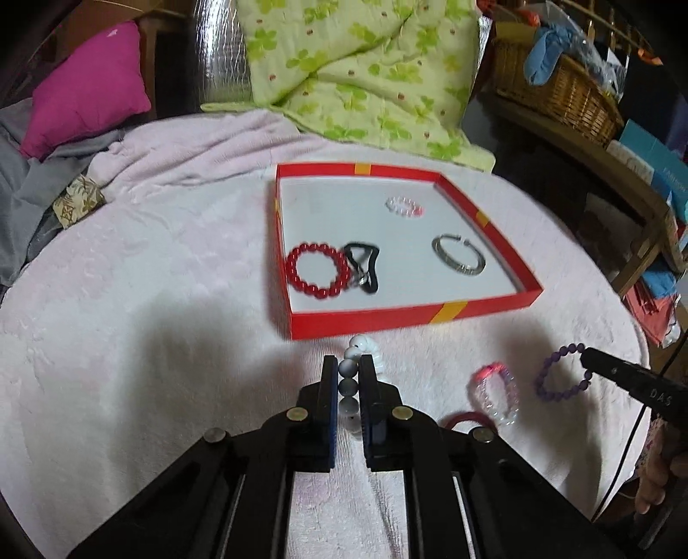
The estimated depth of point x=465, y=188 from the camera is 45.9 centimeters.
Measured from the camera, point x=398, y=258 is 25.8 centimeters away.
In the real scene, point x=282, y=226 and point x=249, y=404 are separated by 18.5 centimeters, point to point.
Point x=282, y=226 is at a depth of 27.0 centimeters.
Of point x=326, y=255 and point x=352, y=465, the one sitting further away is point x=326, y=255.
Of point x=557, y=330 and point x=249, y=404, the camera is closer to point x=249, y=404.
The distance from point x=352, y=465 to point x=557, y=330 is 27.1 centimeters.
